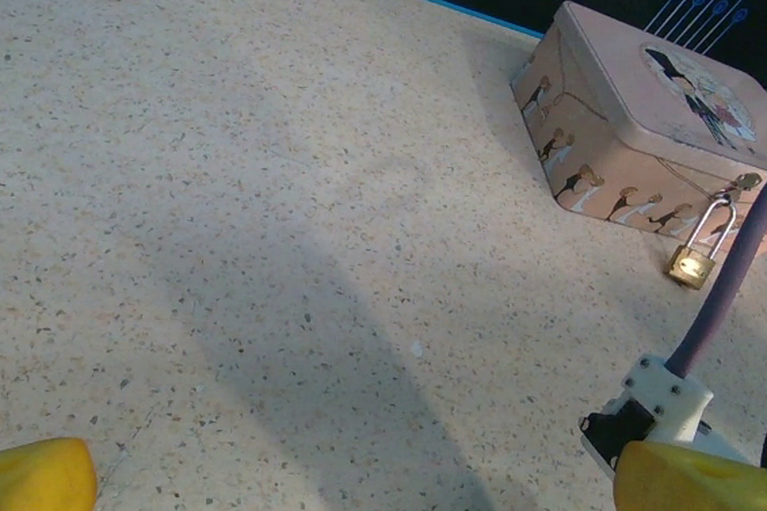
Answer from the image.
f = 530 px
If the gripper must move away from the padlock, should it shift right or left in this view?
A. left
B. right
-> A.
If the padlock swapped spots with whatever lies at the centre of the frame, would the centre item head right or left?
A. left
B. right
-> B.
